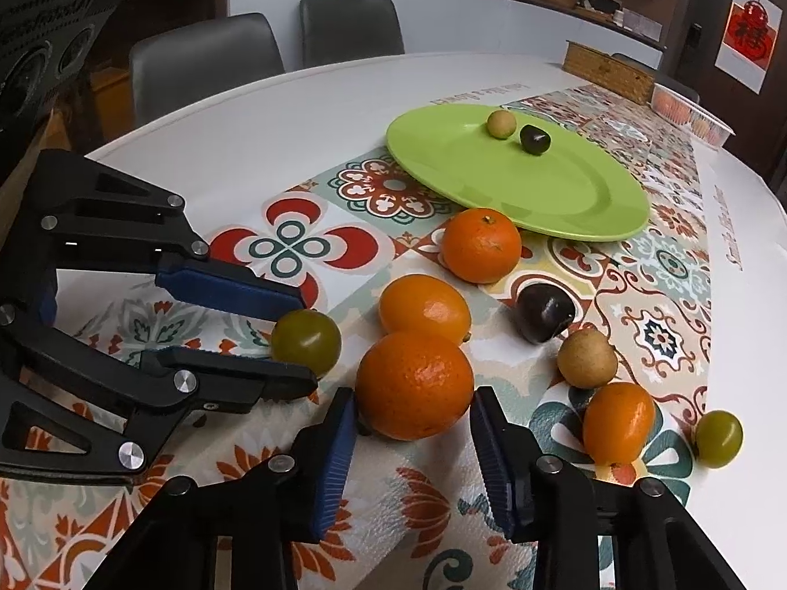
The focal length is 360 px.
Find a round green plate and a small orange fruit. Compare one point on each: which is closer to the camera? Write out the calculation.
Round green plate: pixel (575, 192), depth ≈ 25.7 cm
Small orange fruit: pixel (414, 386), depth ≈ 10.3 cm
Depths: 10.3 < 25.7
Closer: small orange fruit
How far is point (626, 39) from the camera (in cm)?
120.0
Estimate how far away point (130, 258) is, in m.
0.098
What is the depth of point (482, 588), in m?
0.090
